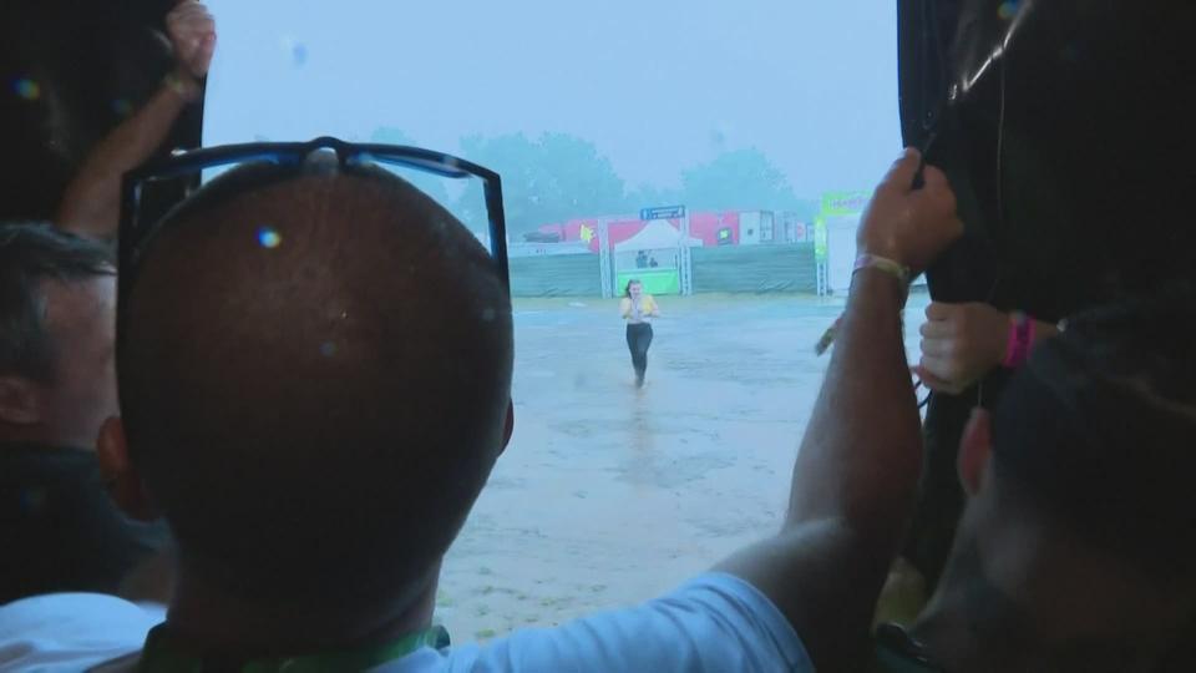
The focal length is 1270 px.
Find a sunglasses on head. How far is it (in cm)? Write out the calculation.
Pixel: (282, 156)
Edge pixels: (121, 197), (495, 175)
Apparent size = √((495 - 121)² + (197 - 175)²) = 375 px
Actual size ≈ 14.3 cm
Distance from the camera = focal length · actual size / apparent size = 1270 · 14.3 / 375 = 48.4 cm
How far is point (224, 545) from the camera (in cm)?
45.4
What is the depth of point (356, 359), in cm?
43.5
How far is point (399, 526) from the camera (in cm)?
45.8
